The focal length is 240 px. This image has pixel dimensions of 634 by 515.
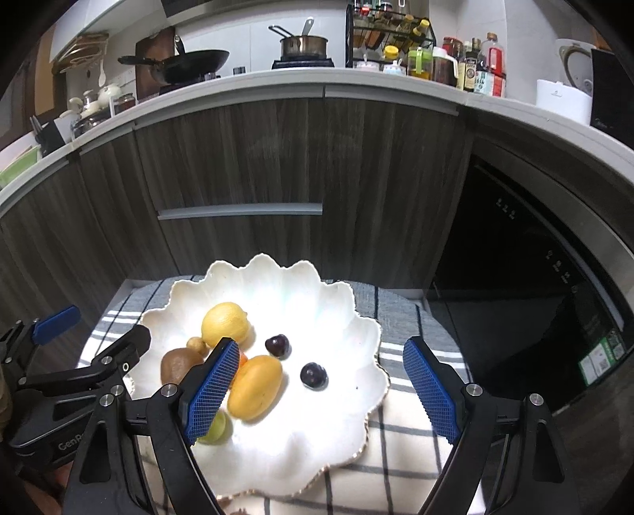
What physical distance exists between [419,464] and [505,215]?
0.48 meters

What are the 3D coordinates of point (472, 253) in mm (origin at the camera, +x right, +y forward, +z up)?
(400, 555, 52)

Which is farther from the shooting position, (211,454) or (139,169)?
(139,169)

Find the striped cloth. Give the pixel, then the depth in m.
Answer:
(400,436), 0.210 m

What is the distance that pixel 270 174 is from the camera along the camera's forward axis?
630 millimetres

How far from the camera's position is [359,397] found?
0.717 feet

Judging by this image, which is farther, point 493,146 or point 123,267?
point 123,267

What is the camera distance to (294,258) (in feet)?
2.71

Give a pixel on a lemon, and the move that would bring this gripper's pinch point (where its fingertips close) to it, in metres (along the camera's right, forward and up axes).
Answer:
[225, 324], offset (-0.108, 0.127, -0.021)

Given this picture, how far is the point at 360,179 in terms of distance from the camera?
24.87 inches

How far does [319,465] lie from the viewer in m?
0.15

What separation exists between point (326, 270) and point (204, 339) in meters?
0.63

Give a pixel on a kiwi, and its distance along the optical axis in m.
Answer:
(180, 363), 0.214 m

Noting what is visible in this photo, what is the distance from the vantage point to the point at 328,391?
24.4 cm

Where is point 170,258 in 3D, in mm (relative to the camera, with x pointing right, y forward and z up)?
(-595, 842, 57)

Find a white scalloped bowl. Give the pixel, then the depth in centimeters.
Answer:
(349, 317), 26.9 centimeters

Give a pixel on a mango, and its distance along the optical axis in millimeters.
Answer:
(254, 386), 207 millimeters

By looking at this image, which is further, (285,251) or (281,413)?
(285,251)

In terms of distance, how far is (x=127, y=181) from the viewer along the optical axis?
0.61m

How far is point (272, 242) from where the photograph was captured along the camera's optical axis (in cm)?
78.3

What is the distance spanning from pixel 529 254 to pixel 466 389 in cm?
43.3

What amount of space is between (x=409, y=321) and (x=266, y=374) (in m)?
0.21
